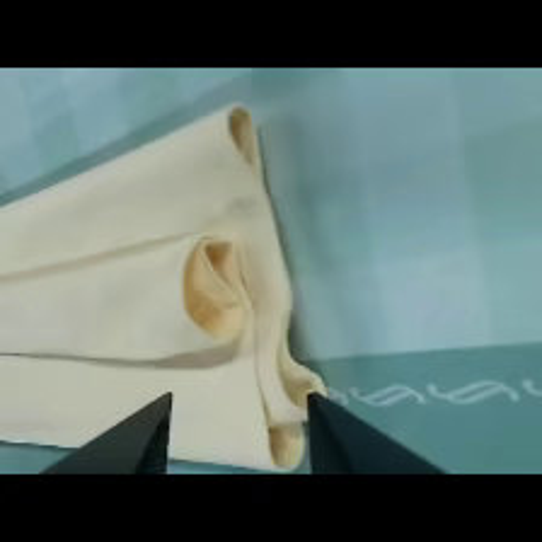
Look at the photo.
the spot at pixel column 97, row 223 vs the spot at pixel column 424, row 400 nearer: the spot at pixel column 424, row 400
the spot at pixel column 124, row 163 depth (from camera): 11.1 inches
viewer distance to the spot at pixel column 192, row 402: 11.6 inches
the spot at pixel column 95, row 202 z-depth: 11.7 inches
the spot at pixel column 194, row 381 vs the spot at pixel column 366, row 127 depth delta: 3.0 inches
